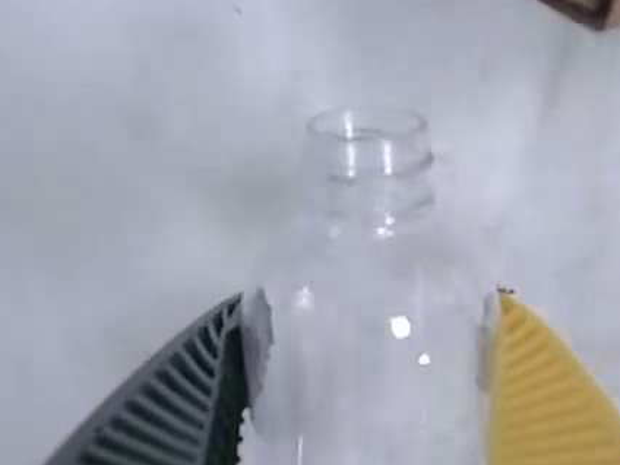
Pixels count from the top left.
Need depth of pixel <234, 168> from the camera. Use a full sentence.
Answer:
The range from the camera to pixel <234, 168> is 15.1 centimetres.
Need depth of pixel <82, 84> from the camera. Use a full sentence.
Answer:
The range from the camera to pixel <82, 84> is 14.4 centimetres.
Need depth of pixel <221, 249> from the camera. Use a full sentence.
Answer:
The range from the camera to pixel <221, 249> is 16.1 centimetres.
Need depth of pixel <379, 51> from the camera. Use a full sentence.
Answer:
The range from the camera to pixel <379, 51> is 13.8 centimetres.
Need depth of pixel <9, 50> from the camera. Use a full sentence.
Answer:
The range from the camera to pixel <9, 50> is 14.2 centimetres.
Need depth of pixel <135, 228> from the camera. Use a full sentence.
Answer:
The range from the camera to pixel <135, 228> is 16.0 centimetres.
